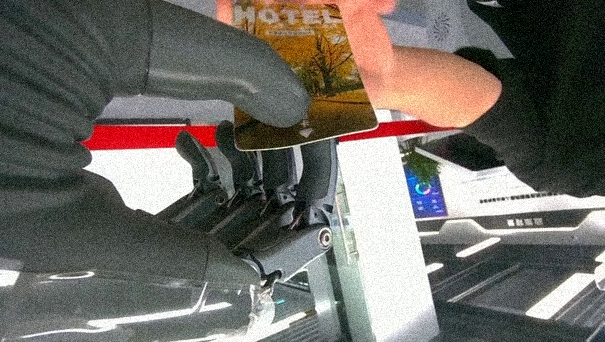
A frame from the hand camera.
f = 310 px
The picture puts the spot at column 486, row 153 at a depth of 830 millimetres.
